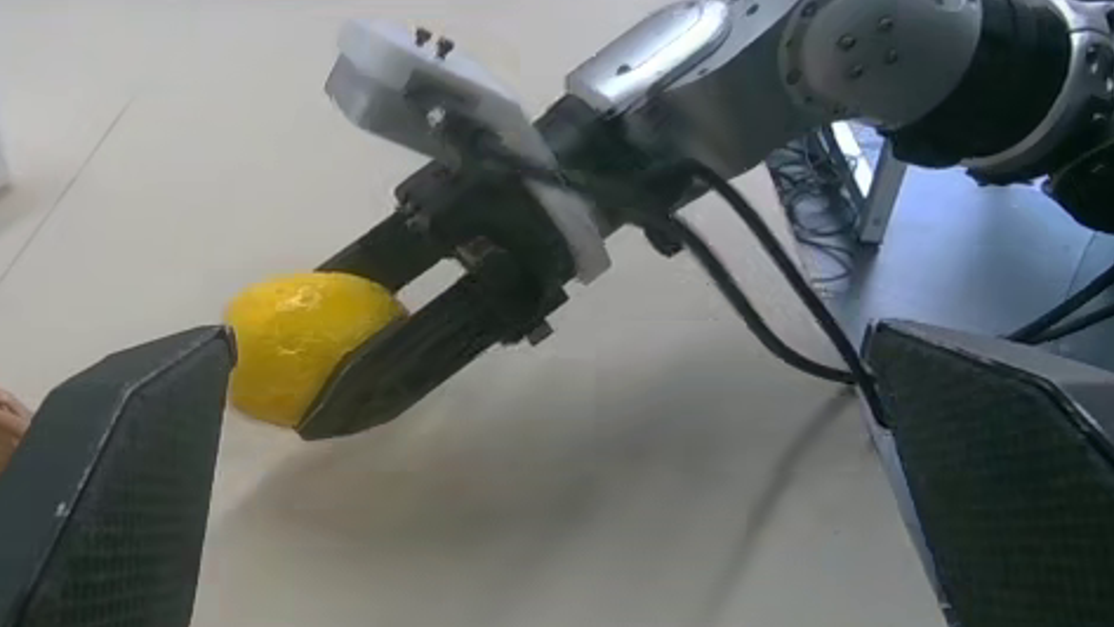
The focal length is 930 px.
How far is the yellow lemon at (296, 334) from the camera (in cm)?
33.4
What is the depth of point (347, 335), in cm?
31.6
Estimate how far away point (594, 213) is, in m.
0.320
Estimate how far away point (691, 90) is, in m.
0.314
